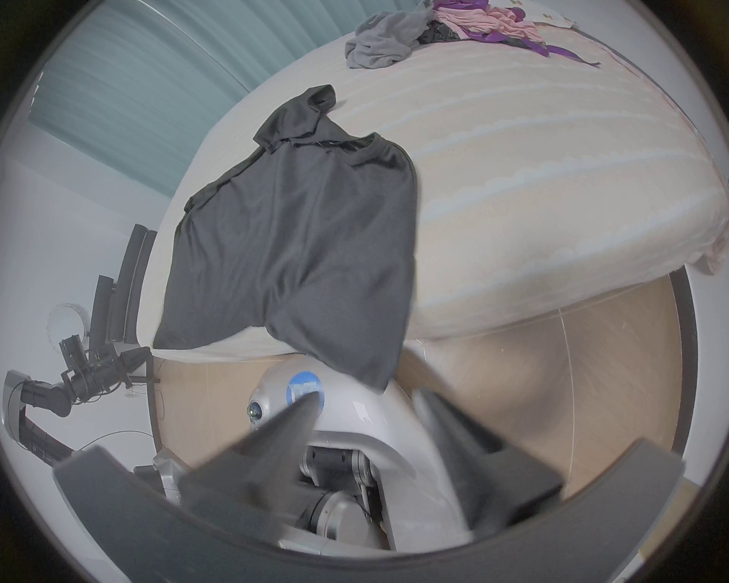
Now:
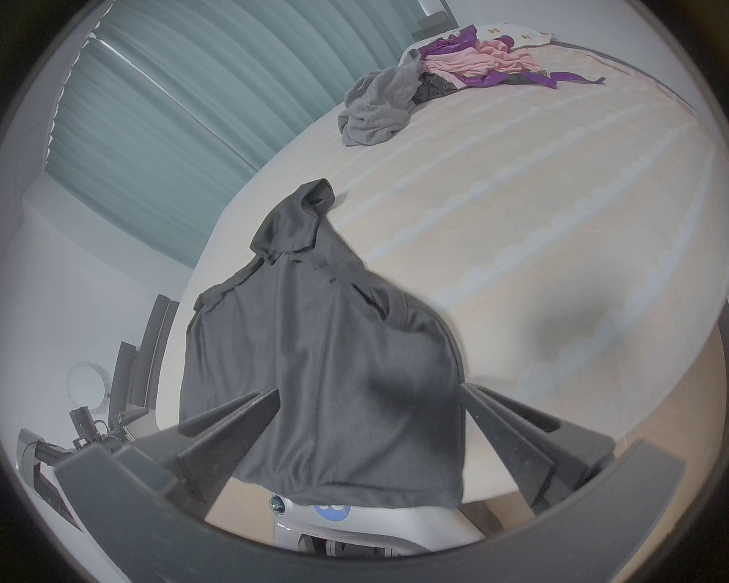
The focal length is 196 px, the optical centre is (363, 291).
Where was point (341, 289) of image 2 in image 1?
[336, 154]
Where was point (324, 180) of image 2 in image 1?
[329, 86]
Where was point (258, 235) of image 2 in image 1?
[262, 128]
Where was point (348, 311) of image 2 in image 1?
[339, 167]
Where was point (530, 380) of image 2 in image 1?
[464, 198]
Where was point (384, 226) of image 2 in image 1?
[374, 119]
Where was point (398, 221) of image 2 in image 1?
[385, 116]
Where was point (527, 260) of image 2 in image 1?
[471, 139]
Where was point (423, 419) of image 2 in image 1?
[387, 219]
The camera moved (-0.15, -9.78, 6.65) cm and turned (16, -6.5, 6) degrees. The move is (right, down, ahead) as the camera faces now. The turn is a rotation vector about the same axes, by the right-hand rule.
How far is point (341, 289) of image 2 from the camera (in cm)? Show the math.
Match in image 1: (336, 154)
Lens distortion: too large to triangulate
Depth by eye ≈ 19.0 cm
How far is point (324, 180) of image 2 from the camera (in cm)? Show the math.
Match in image 1: (329, 86)
Lens distortion: too large to triangulate
Depth by eye ≈ 24.4 cm
